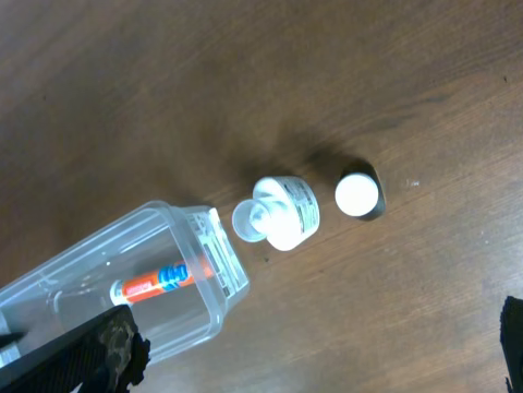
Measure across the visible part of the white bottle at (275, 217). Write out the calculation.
Actual size ≈ 5.6 cm
Opposite edges: (275, 177), (275, 247)
Size in the image = 247 - 177 = 70 px
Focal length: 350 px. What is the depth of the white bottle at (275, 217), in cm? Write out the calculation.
Distance from the camera = focal length · actual size / size in the image = 350 · 5.6 / 70 = 28.0 cm
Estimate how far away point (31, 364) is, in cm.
6.5
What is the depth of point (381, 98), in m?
0.35
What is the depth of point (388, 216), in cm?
35.6
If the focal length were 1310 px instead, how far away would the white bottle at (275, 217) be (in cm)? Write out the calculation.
Distance from the camera = focal length · actual size / size in the image = 1310 · 5.6 / 70 = 104.8 cm
